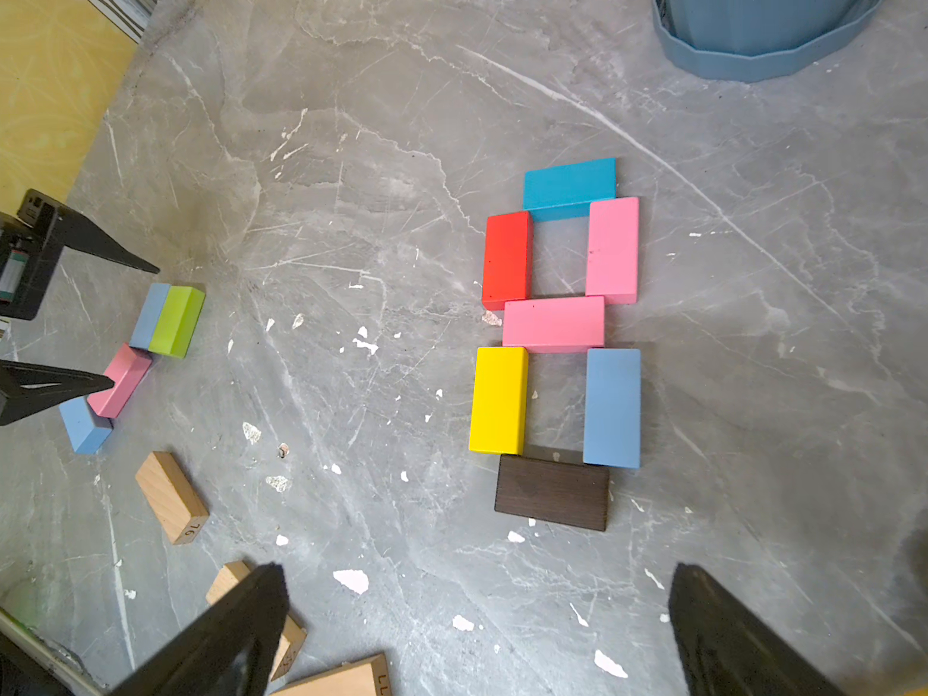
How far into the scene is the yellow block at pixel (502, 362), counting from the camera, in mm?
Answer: 243 millimeters, roughly.
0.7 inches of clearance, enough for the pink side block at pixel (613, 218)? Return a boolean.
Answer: False
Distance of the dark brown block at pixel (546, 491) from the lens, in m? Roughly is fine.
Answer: 0.22 meters, roughly.
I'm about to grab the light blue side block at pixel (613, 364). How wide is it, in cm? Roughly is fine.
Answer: I'd say 3 centimeters.
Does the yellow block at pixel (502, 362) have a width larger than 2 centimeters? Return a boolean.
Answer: True
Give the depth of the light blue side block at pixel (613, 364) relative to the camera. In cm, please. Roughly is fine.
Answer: 22 centimeters from the camera.
